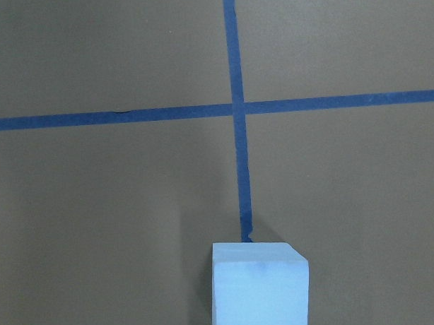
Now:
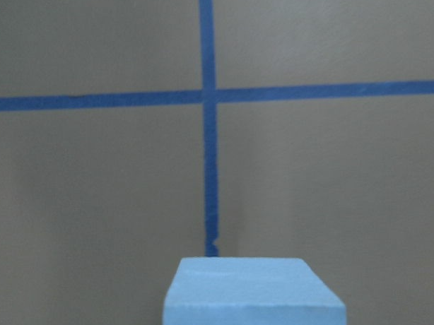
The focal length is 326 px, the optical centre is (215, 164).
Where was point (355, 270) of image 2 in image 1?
[369, 254]
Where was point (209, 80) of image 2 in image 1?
[238, 95]
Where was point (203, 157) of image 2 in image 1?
[235, 161]
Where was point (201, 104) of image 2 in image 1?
[232, 115]
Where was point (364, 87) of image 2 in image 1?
[371, 97]
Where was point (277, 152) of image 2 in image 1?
[299, 156]
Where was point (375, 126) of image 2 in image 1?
[382, 130]
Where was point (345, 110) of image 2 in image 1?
[356, 117]
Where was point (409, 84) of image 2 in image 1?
[409, 93]
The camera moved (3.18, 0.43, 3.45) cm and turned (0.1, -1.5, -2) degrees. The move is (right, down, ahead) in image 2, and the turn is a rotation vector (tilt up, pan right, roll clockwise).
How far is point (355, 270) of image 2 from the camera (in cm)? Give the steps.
Match in image 1: (369, 254)
Lens distortion: small
Corrected for the turn = (369, 254) rotated by (-0.1, 1.5, 2) degrees = (376, 261)
Parallax in x = 376 - 355 = 21 px
Pixels from centre = 376 - 215 = 161 px
Depth = (focal length * move right - pixels from centre * move ahead) / parallax = (326 * 3.18 - 161 * 3.45) / 21 = (1036.68 - 555.45) / 21 = 481.23 / 21 = 22.9 cm
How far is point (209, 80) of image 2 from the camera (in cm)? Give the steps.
Match in image 1: (238, 95)
Lens distortion: small
Corrected for the turn = (238, 95) rotated by (-0.1, 1.5, 2) degrees = (249, 96)
Parallax in x = 249 - 209 = 40 px
Pixels from centre = 249 - 215 = 34 px
Depth = (focal length * move right - pixels from centre * move ahead) / parallax = (326 * 3.18 - 34 * 3.45) / 40 = (1036.68 - 117.3) / 40 = 919.38 / 40 = 23.0 cm
